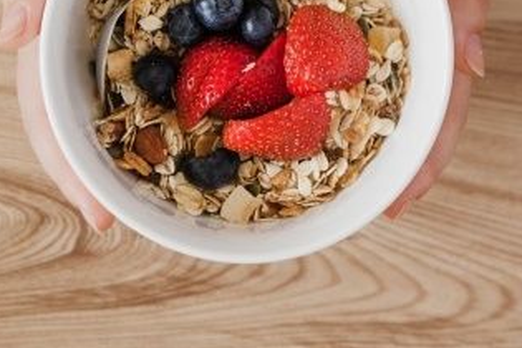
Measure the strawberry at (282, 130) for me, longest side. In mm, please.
39 mm.
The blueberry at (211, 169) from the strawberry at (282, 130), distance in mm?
31 mm.
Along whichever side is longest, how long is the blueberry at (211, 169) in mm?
20 mm.
